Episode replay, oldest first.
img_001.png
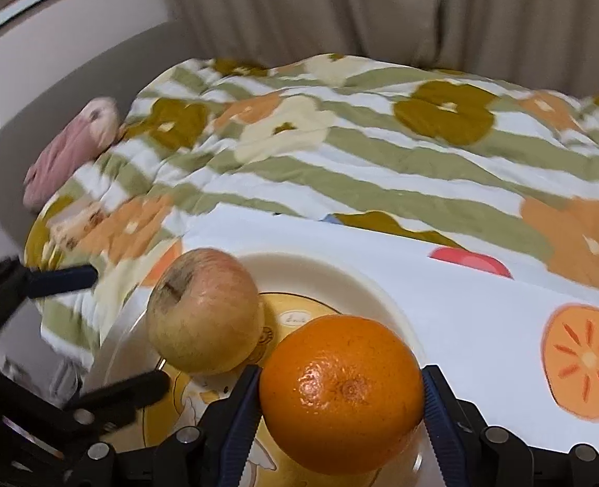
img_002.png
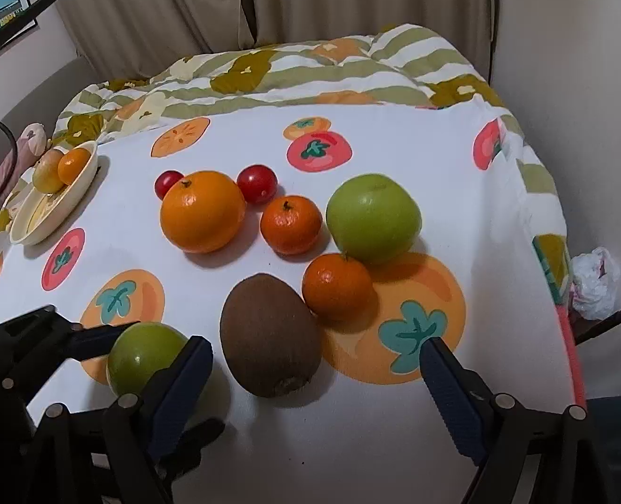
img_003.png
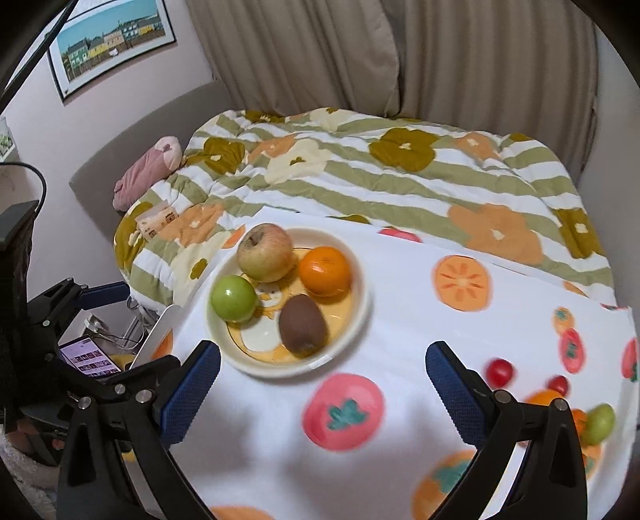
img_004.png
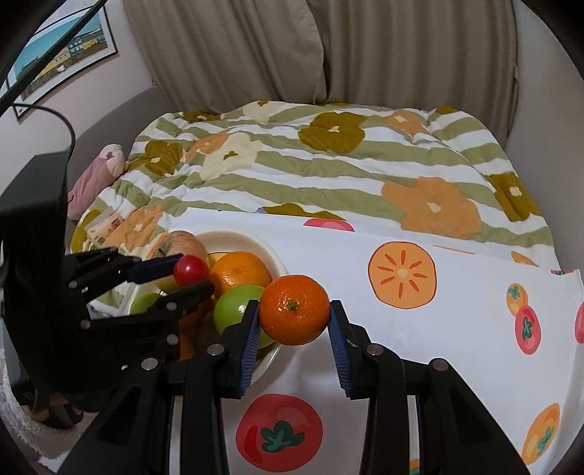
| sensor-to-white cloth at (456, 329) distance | 17.2 centimeters |
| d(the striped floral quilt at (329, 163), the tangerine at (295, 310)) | 63.1 centimeters |
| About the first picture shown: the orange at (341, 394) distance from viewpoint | 8.6 centimeters |
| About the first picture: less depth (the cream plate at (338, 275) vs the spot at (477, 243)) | The cream plate at (338, 275) |
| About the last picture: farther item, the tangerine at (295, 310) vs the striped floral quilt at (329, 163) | The striped floral quilt |
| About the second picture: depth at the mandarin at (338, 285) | 13.9 centimeters |
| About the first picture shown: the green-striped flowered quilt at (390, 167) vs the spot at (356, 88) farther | The spot at (356, 88) |
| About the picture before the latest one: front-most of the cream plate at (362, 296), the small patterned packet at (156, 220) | The cream plate |
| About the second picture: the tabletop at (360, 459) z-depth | 11.3 centimeters |
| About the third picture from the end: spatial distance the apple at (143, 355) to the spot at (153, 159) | 27.4 centimeters |
